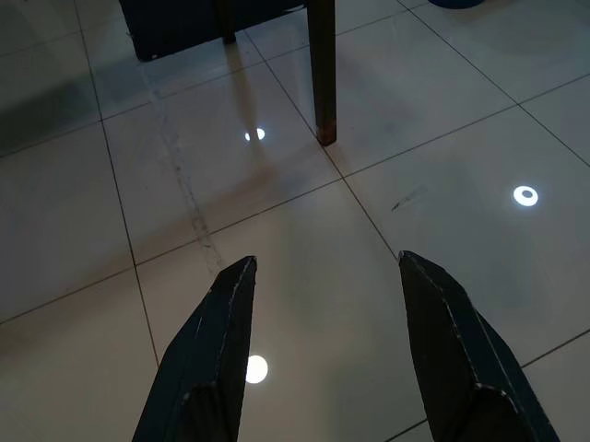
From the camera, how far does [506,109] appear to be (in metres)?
1.02

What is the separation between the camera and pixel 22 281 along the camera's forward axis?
90.8 cm

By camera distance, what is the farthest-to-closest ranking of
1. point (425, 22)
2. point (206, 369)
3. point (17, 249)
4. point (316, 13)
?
point (425, 22) > point (17, 249) > point (316, 13) > point (206, 369)

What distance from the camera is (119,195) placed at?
1.00m

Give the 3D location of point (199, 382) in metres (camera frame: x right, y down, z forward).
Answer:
(-0.017, 0.028, 0.067)

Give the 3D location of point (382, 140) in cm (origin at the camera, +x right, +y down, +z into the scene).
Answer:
(23.3, -22.5, 100.8)

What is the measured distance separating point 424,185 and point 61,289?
90.9 centimetres

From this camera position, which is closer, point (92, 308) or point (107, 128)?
point (92, 308)

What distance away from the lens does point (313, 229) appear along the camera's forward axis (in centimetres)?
90.1

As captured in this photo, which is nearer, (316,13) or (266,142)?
(316,13)

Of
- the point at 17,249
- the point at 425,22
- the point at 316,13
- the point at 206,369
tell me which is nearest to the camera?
the point at 206,369

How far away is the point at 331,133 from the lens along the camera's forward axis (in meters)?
0.99

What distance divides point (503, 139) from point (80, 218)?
112.0 centimetres

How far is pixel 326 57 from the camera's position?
2.622 ft

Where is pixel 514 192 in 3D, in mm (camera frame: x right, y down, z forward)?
(526, -75, 895)

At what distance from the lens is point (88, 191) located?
1019mm

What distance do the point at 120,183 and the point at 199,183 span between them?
223mm

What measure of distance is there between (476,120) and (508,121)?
82mm

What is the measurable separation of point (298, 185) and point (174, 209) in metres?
0.32

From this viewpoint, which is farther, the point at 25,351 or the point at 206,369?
the point at 25,351

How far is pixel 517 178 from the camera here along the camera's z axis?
2.994ft

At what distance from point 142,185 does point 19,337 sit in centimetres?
44.5

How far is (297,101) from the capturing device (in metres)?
1.11
